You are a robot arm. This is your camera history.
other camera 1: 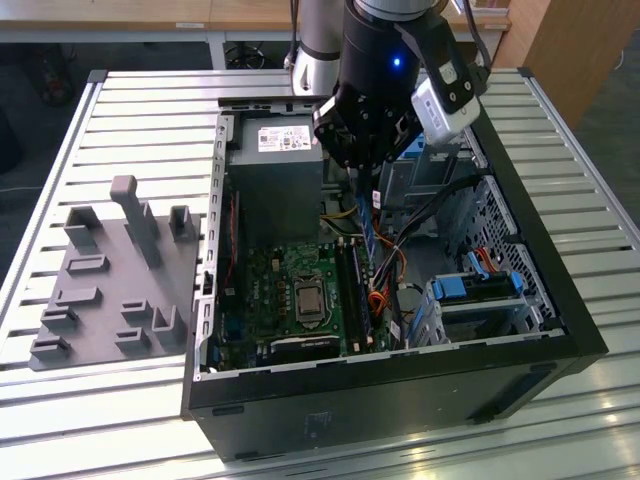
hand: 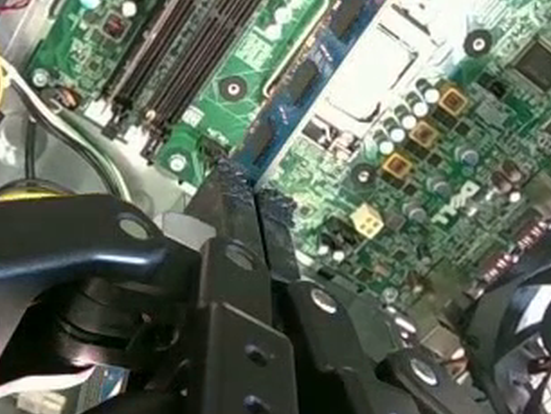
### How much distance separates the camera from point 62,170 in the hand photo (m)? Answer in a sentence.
It's about 0.337 meters away.

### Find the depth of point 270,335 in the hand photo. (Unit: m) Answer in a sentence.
It's about 0.099 meters away.

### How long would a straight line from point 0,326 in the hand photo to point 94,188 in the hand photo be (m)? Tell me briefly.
Estimated: 0.254 meters.

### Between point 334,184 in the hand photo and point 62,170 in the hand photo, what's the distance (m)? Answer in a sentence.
It's about 0.130 meters.

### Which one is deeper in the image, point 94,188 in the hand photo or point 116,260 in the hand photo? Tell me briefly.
Point 94,188 in the hand photo, I'd say.

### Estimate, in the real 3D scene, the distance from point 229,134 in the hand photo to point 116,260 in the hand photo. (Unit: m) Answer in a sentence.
I'd say 0.228 meters.

